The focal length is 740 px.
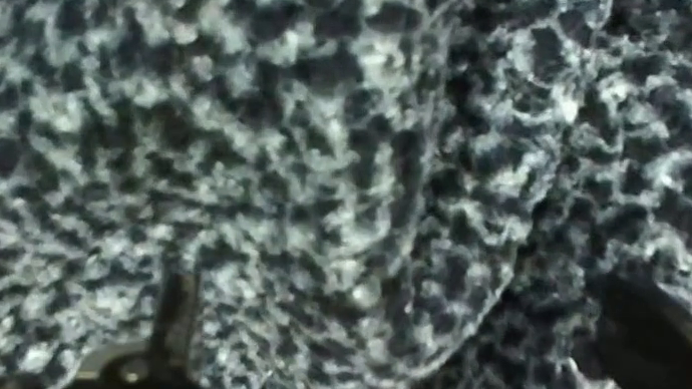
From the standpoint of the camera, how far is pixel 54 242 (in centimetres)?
18.6

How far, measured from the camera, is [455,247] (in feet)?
0.629

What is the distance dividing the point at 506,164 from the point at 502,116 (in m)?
0.012

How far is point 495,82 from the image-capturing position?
0.193 metres

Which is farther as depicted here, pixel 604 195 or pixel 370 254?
pixel 604 195

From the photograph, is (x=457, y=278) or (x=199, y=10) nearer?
(x=199, y=10)

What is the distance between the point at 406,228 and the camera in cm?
16.6

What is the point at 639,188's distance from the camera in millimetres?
192

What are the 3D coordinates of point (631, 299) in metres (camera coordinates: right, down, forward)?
(0.055, 0.021, 0.152)

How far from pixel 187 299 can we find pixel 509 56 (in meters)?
0.105

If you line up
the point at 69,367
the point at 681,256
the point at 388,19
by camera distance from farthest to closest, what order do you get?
the point at 69,367, the point at 681,256, the point at 388,19

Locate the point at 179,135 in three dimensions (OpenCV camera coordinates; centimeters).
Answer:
(-3.7, -1.3, 16.0)

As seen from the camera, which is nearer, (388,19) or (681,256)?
(388,19)

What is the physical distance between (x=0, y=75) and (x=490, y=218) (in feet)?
0.419

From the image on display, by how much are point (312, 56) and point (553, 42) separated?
75mm

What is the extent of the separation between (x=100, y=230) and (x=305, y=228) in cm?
5.9

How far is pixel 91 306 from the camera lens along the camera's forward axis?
0.692 ft

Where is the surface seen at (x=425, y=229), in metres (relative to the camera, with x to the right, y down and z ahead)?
(0.020, 0.009, 0.194)

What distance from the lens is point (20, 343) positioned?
0.214 metres

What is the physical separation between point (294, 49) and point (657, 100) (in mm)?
101

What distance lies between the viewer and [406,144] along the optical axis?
0.155 m

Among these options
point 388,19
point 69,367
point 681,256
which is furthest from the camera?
point 69,367

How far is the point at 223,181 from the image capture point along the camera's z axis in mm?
166
